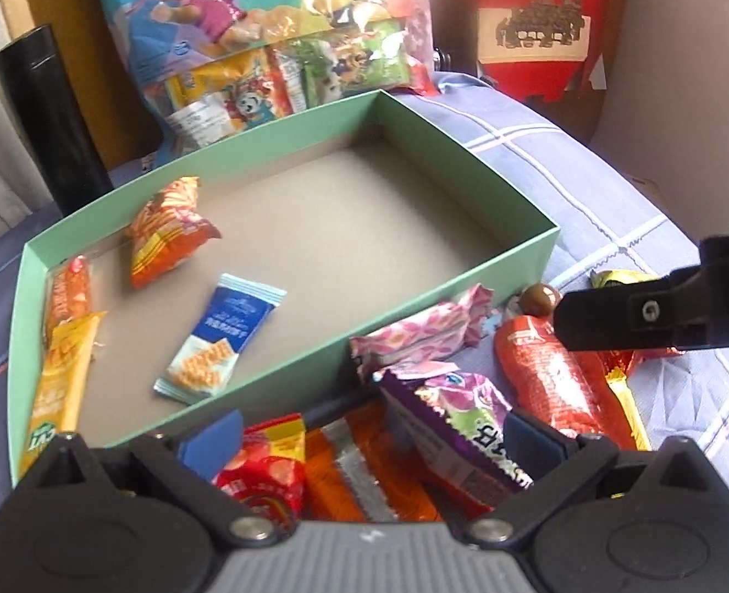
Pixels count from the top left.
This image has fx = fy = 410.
[request] Please report the distance between the lens and the black flask near (50, 124). No need to be exact. Spell it out.
[reply] Twenty-six centimetres.
[request] Which one is less deep in the scene, the green box near (487, 266) or the cartoon-dog bag near (279, 40)?
[reply] The green box.
[request] From the camera, how far is the orange crinkled packet near (169, 231)? No need to be exact. Spell it out.
[reply] Twenty-eight centimetres.
[request] Point (291, 283): how much farther than the yellow mango bar near (59, 375)? No need to be exact. Spell it out.
[reply] Nine centimetres.
